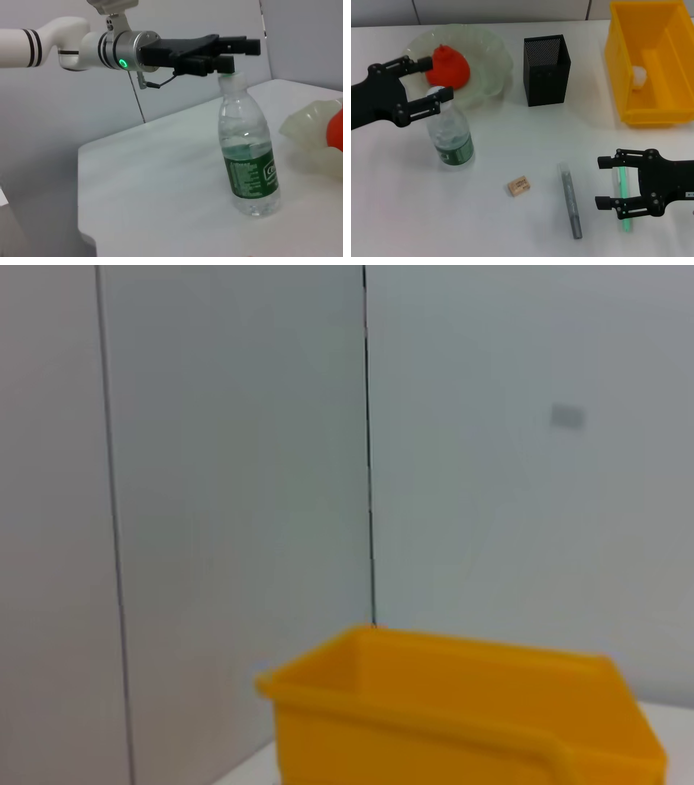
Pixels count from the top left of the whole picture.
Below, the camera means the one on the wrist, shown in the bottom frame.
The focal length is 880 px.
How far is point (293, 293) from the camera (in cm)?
78.8
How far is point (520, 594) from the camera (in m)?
0.891
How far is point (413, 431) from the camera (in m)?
0.915
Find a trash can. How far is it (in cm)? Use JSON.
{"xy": [462, 734], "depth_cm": 48.5}
